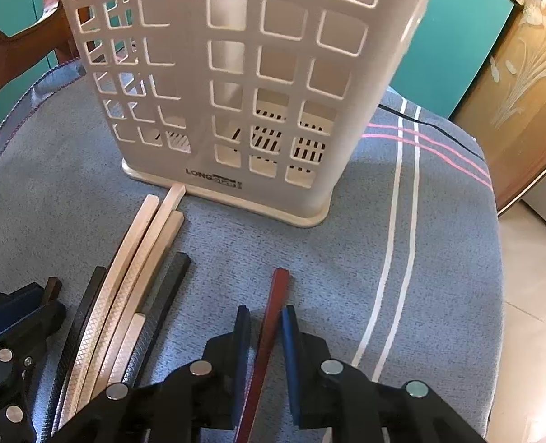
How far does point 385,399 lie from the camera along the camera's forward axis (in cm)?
6.1

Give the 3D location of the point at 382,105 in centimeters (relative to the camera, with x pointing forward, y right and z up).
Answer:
(20.2, 9.0, 9.6)

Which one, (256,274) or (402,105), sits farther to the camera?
(402,105)

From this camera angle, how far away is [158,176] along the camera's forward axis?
15.4 centimetres

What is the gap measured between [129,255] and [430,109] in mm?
1290

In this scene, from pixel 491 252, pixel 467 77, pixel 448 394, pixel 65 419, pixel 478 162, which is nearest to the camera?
pixel 65 419

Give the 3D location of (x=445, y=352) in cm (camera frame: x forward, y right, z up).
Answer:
(11.3, 9.2, -6.6)

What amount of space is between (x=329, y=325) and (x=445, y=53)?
116.9 cm

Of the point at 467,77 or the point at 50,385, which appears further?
the point at 467,77

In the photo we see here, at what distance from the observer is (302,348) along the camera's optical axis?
87mm

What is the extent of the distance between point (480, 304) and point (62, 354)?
0.229 meters

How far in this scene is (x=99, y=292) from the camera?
0.376 ft

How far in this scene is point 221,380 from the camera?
0.230 feet

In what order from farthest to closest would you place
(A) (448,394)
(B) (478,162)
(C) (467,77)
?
(C) (467,77), (B) (478,162), (A) (448,394)

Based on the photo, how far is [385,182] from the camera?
166 mm

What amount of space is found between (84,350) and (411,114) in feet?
0.890

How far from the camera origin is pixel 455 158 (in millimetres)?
183

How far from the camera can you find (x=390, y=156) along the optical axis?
0.176 m

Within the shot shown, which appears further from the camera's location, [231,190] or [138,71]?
[231,190]

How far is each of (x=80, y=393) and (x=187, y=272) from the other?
82 mm

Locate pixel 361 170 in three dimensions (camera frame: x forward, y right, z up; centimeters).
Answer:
(17.1, 5.7, 3.3)

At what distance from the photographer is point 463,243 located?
0.479 ft
